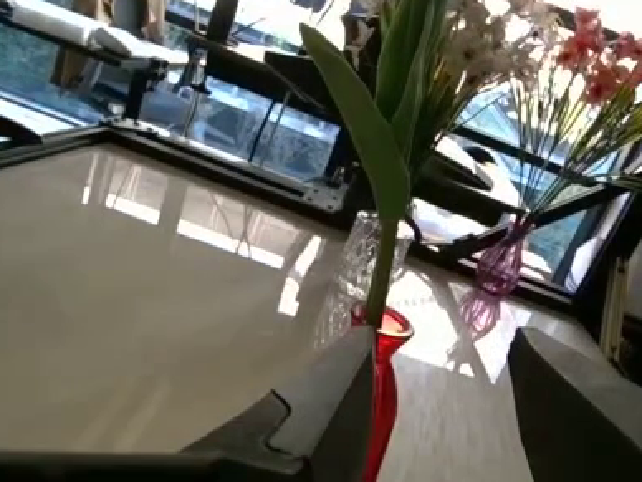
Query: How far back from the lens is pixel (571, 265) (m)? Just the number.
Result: 0.79
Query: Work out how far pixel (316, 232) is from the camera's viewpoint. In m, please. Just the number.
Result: 0.73
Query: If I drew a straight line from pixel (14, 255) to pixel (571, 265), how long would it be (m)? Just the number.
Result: 0.71
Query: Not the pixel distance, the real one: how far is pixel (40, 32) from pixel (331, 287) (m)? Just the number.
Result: 1.87
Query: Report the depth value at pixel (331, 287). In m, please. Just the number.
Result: 0.59
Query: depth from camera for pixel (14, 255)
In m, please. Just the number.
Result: 0.45
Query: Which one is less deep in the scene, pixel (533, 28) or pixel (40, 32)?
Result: pixel (533, 28)
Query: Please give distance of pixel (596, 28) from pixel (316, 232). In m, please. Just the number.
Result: 0.42
